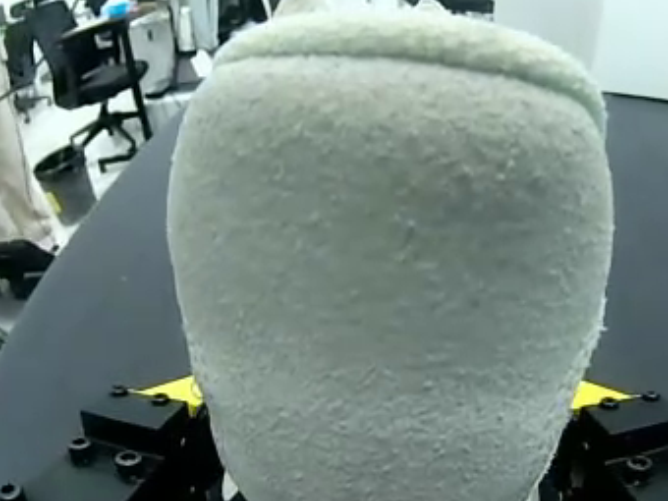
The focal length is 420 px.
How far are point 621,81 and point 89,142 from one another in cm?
241.9

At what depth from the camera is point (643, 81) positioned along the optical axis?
1.062ft

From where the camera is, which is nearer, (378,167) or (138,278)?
(378,167)

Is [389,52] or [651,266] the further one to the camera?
[651,266]

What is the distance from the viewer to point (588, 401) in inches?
2.98

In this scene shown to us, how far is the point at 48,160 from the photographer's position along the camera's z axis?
150.3 centimetres

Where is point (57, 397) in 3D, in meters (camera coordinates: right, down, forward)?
(-0.115, 0.061, 0.136)

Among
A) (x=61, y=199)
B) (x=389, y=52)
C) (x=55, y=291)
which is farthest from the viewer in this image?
(x=61, y=199)

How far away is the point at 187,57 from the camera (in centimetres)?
176.1

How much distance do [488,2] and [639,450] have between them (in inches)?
64.58

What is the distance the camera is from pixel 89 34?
1.430 metres

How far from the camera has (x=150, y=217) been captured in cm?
22.6

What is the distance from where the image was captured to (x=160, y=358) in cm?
15.1

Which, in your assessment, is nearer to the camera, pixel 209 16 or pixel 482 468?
pixel 482 468

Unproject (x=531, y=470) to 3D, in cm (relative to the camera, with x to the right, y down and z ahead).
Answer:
(3.3, 4.0, 6.0)

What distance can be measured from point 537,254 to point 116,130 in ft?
8.045

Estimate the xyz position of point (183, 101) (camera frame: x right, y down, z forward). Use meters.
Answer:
(-0.703, -0.664, 1.731)

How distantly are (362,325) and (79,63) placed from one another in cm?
234.3

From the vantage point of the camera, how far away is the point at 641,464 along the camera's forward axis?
0.052 m

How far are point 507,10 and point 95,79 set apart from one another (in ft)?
6.892

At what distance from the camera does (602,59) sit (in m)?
0.318

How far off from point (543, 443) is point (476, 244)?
39 millimetres

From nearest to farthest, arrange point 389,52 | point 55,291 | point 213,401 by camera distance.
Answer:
point 389,52, point 213,401, point 55,291
